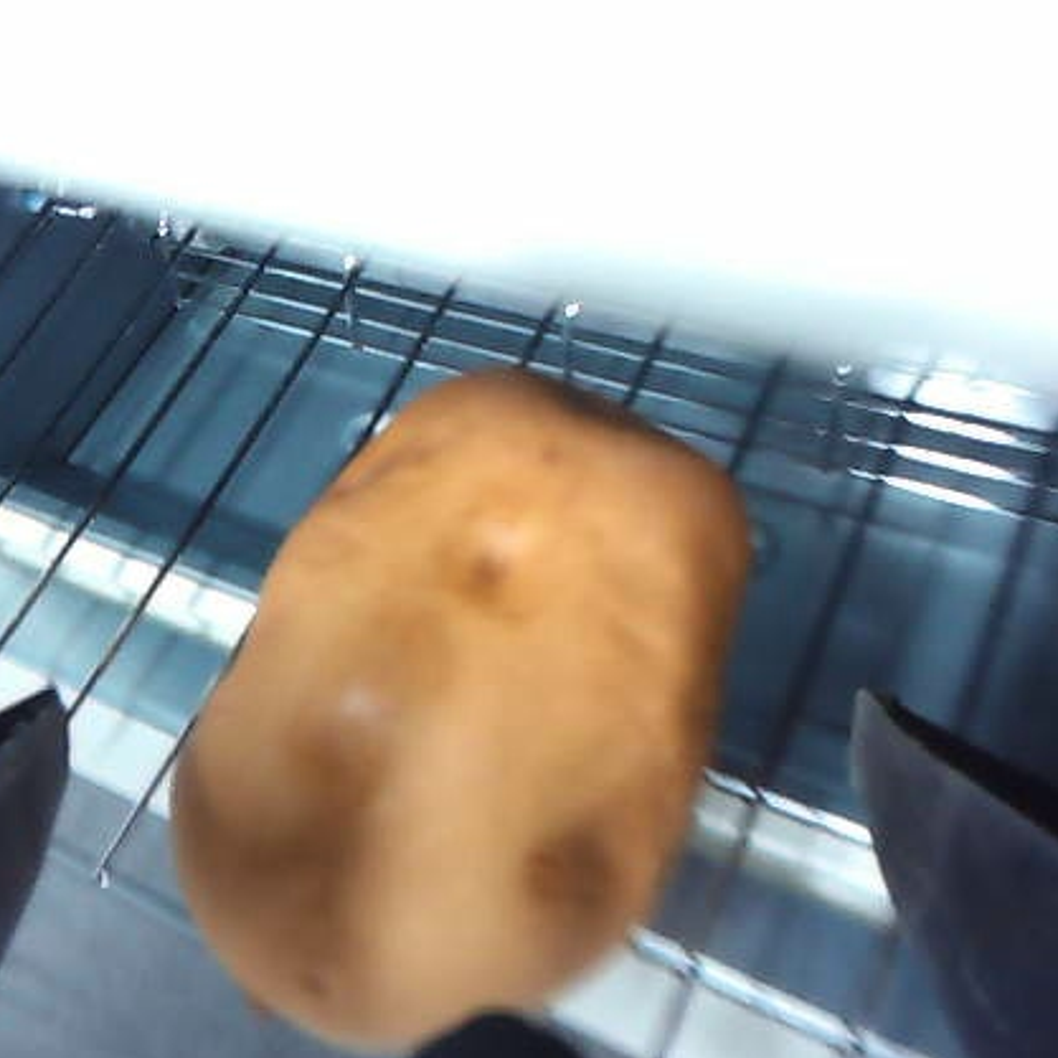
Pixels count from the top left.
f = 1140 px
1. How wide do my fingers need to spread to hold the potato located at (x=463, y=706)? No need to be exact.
56 mm
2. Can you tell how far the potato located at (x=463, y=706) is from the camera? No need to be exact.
117 mm
